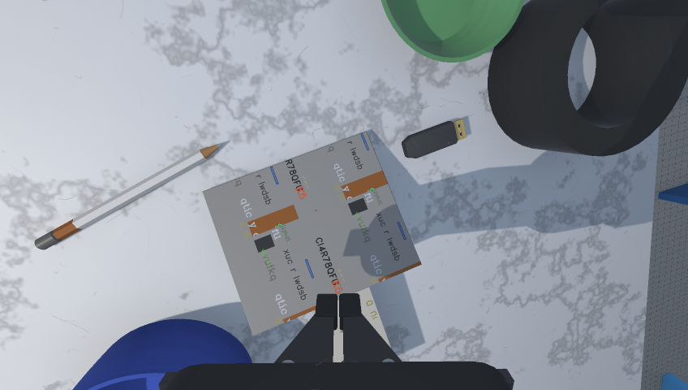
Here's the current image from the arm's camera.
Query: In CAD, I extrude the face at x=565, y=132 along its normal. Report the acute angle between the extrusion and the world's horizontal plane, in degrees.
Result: 90°.
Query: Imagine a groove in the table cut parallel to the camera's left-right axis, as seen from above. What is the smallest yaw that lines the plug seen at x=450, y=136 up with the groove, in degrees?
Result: 19°.
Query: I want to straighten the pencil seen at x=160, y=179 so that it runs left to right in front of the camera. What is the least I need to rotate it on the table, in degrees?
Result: 28°.
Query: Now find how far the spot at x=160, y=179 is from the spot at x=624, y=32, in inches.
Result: 12.7 inches.
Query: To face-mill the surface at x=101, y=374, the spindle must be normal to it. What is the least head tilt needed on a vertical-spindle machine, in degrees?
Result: 89°.
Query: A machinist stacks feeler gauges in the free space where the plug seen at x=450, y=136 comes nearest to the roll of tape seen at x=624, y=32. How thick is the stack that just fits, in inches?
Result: 1.1 inches.
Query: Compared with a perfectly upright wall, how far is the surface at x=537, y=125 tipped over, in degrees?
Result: 0°.
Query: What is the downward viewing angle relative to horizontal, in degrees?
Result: 72°.
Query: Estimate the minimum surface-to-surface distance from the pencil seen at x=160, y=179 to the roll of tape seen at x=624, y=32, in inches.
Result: 7.5 inches.
